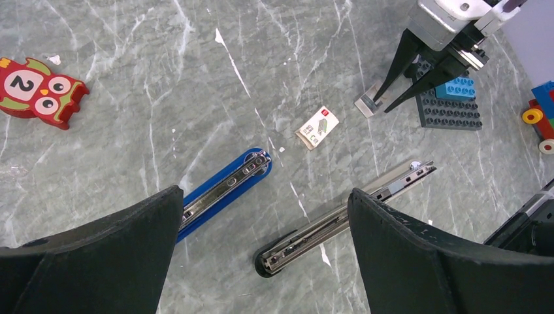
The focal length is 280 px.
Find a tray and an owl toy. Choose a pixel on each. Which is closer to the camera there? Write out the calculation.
Tray: at (366, 105), depth: about 40.1 cm
Owl toy: at (39, 88), depth: about 26.1 cm
Depths: 26.1 < 40.1
Closer: owl toy
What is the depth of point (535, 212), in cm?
48.1
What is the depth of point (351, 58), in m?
0.426
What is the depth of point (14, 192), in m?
0.252
